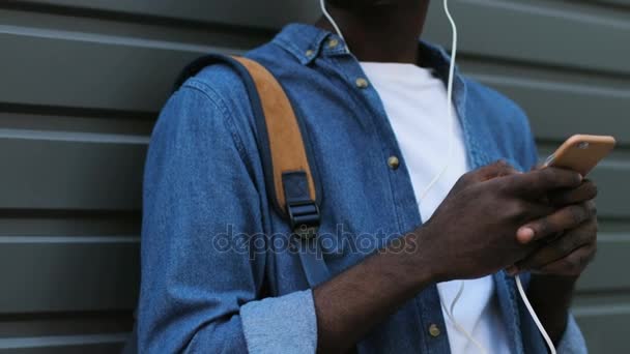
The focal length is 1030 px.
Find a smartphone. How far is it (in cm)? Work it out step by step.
Pixel: (581, 152)
Endpoints: (545, 165), (616, 142)
Apparent size = √((616 − 545)² + (165 − 142)²) = 75 px
True size ≈ 7.2 cm
Depth = focal length × true size / apparent size = 1030 × 7.2 / 75 = 98.9 cm
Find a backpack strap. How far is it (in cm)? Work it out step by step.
Pixel: (275, 142)
Endpoints: (235, 57), (316, 231)
Apparent size = √((316 − 235)² + (231 − 57)²) = 192 px
True size ≈ 20.6 cm
Depth = focal length × true size / apparent size = 1030 × 20.6 / 192 = 110.5 cm
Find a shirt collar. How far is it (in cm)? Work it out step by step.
Pixel: (336, 47)
Endpoints: (274, 38), (450, 59)
Apparent size = √((450 − 274)² + (59 − 38)²) = 177 px
True size ≈ 21.4 cm
Depth = focal length × true size / apparent size = 1030 × 21.4 / 177 = 124.5 cm
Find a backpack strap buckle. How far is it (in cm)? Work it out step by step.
Pixel: (301, 205)
Endpoints: (291, 172), (310, 238)
Apparent size = √((310 − 291)² + (238 − 172)²) = 69 px
True size ≈ 7.3 cm
Depth = focal length × true size / apparent size = 1030 × 7.3 / 69 = 109.0 cm
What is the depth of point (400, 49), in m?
1.291
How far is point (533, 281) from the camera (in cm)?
125.6
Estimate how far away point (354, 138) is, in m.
1.183
